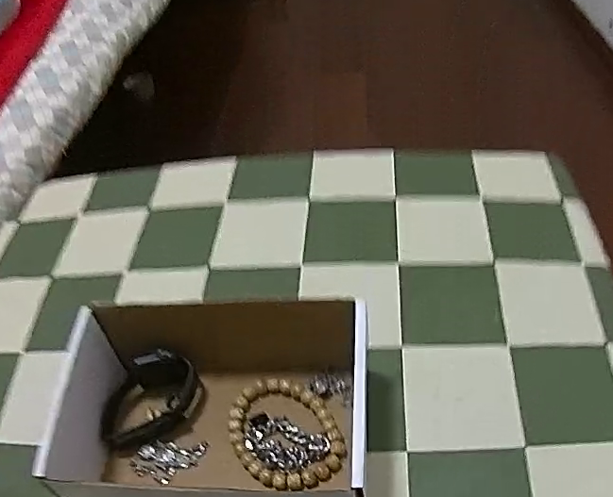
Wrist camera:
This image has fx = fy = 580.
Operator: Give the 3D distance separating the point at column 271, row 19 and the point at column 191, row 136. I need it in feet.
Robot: Around 2.5 ft
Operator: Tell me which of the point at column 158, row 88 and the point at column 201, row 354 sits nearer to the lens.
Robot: The point at column 201, row 354
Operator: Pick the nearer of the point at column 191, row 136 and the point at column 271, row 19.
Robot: The point at column 191, row 136
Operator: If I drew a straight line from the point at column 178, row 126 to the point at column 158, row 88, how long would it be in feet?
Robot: Around 0.9 ft
